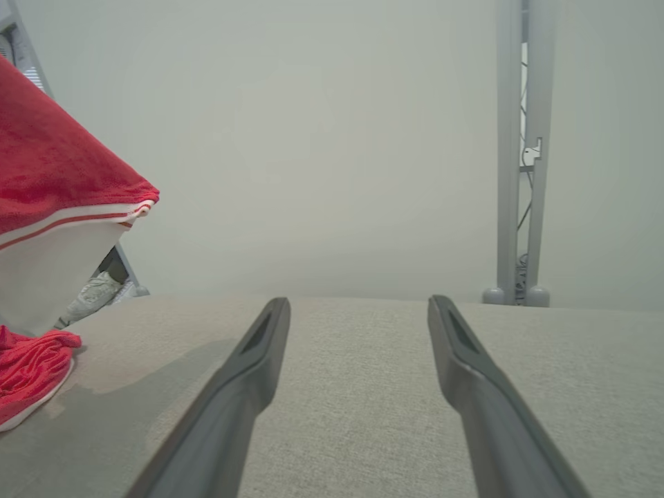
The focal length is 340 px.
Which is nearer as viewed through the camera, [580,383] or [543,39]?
[580,383]

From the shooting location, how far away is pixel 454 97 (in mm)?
545

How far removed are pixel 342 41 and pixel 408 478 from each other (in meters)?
0.616

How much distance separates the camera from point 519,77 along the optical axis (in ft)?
1.657

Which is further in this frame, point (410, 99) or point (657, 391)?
point (410, 99)

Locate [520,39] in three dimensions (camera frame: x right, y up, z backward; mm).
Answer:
(273, 304, -491)

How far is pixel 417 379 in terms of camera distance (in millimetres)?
260

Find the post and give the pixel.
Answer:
(519, 159)

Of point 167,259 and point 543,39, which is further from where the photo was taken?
point 167,259

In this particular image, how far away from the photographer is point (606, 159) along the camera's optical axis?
1.603ft

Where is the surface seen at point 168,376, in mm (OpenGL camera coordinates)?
(-160, -125, -333)

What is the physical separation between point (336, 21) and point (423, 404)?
58.9cm

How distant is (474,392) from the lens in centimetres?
7.0

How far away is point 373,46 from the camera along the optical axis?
1.852 feet

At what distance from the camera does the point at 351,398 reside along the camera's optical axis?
0.833 ft

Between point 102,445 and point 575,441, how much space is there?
0.338 metres

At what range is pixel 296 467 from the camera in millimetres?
207

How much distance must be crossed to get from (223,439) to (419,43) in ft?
2.010
